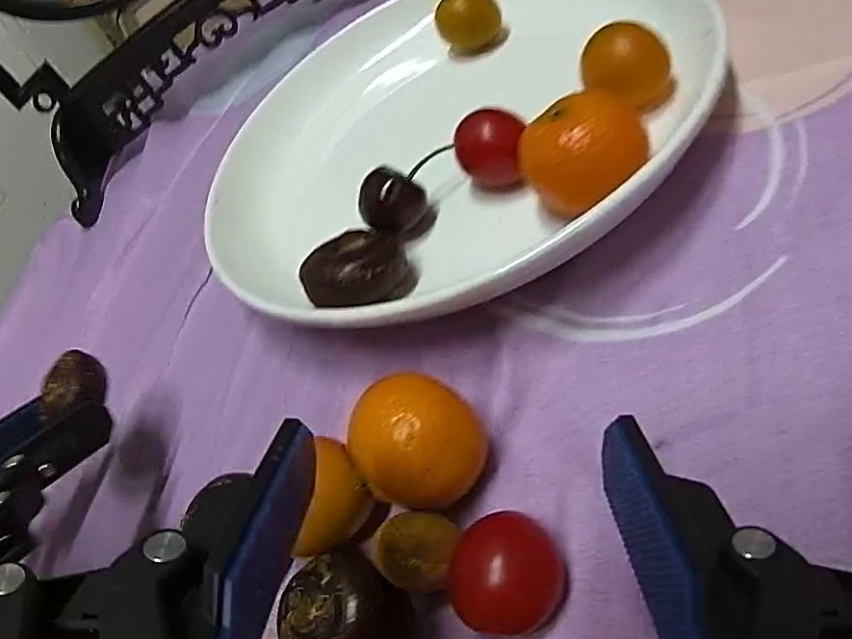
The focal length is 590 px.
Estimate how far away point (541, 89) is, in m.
0.269
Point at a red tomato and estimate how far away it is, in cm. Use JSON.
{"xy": [505, 565], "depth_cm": 12.9}
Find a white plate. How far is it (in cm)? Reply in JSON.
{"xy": [382, 91], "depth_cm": 33.0}
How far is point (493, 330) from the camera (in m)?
0.201
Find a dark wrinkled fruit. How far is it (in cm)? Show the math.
Location: (355, 269)
Opposite edges: (299, 279), (408, 258)
Size in the image = √((408 − 299)² + (279 − 258)²) = 111 px
Actual size ≈ 4.2 cm
Distance = focal length × actual size ÷ size in the image = 590 × 4.2 ÷ 111 = 22.3 cm
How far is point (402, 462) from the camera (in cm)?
15.1
